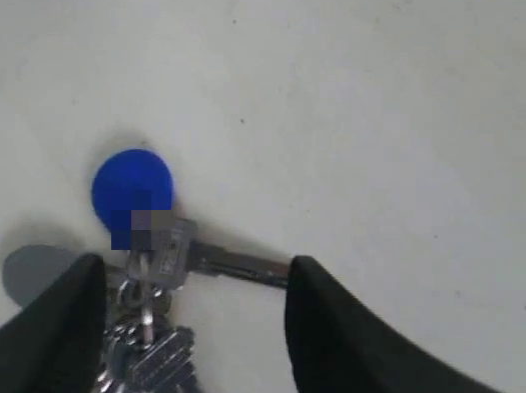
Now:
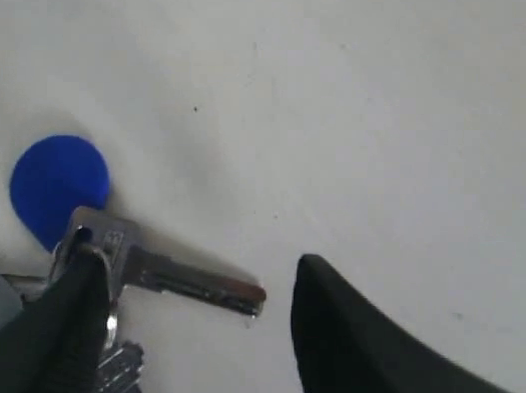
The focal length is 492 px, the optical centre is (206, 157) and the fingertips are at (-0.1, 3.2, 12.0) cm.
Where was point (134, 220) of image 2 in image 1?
[194, 219]
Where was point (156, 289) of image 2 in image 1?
[213, 274]
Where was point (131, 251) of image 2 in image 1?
[191, 244]
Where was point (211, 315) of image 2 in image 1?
[259, 294]
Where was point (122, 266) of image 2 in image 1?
[185, 257]
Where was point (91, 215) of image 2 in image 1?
[157, 217]
